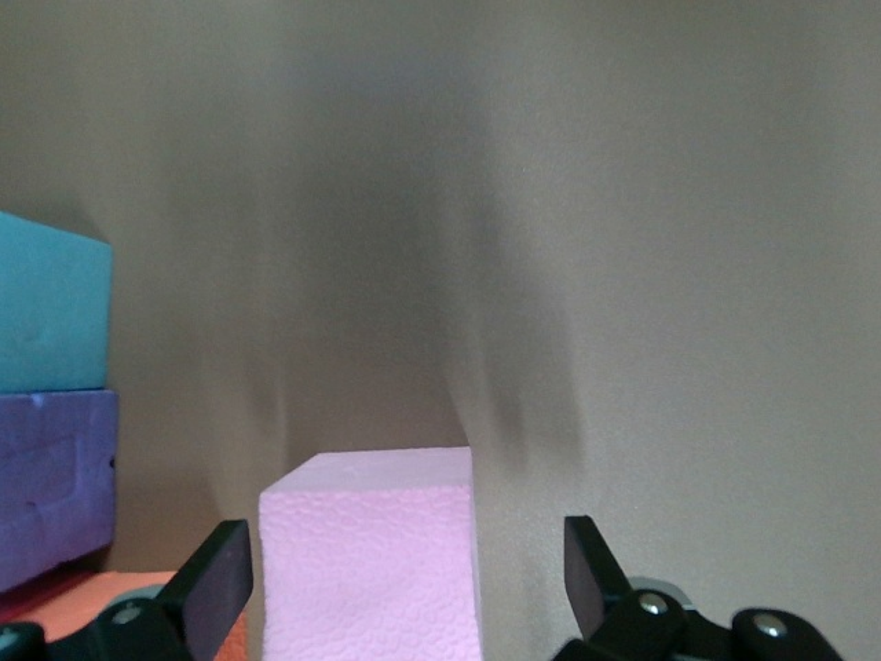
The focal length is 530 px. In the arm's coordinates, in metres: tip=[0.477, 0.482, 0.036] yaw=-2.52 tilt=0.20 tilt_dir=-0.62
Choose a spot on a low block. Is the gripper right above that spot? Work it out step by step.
Low block: at (365, 530)
Spot straight below the gripper: (408, 526)
Gap right in the image: about -0.009 m
Gap up in the image: about 0.005 m
Image right, in the arm's axes = (cos(yaw), sin(yaw)) = (cos(-2.52), sin(-2.52)) = (-0.813, -0.582)
Image up, in the arm's axes = (-sin(yaw), cos(yaw)) = (0.582, -0.813)
Move = gap right * image right + gap up * image up = -0.009 * (-0.813, -0.582) + 0.005 * (0.582, -0.813) = (0.010, 0.001) m
New position = tip + move = (0.477, 0.482) + (0.010, 0.001) = (0.487, 0.483) m
Distance to move = sqrt(0.010^2 + 0.001^2) = 0.010 m
Lined up (within 0.02 m)? 0.010 < 0.02, so yes
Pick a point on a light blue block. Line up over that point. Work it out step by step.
Light blue block: at (52, 269)
Spot straight below the gripper: (408, 526)
Gap right in the image: about -0.129 m
Gap up in the image: about 0.086 m
Image right, in the arm's axes = (cos(yaw), sin(yaw)) = (cos(-2.52), sin(-2.52)) = (-0.813, -0.582)
Image up, in the arm's axes = (-sin(yaw), cos(yaw)) = (0.582, -0.813)
Move = gap right * image right + gap up * image up = -0.129 * (-0.813, -0.582) + 0.086 * (0.582, -0.813) = (0.155, 0.005) m
New position = tip + move = (0.477, 0.482) + (0.155, 0.005) = (0.632, 0.487) m
Distance to move = sqrt(0.155^2 + 0.005^2) = 0.155 m
Already lined up (within 0.02 m)? 0.155 >= 0.02, so no
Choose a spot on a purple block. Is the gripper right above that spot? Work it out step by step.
Purple block: at (57, 434)
Spot straight below the gripper: (408, 526)
Gap right in the image: about -0.124 m
Gap up in the image: about 0.027 m
Image right, in the arm's axes = (cos(yaw), sin(yaw)) = (cos(-2.52), sin(-2.52)) = (-0.813, -0.582)
Image up, in the arm's axes = (-sin(yaw), cos(yaw)) = (0.582, -0.813)
Move = gap right * image right + gap up * image up = -0.124 * (-0.813, -0.582) + 0.027 * (0.582, -0.813) = (0.117, 0.050) m
New position = tip + move = (0.477, 0.482) + (0.117, 0.050) = (0.594, 0.532) m
Distance to move = sqrt(0.117^2 + 0.050^2) = 0.127 m
Lined up (within 0.02 m)? 0.127 >= 0.02, so no
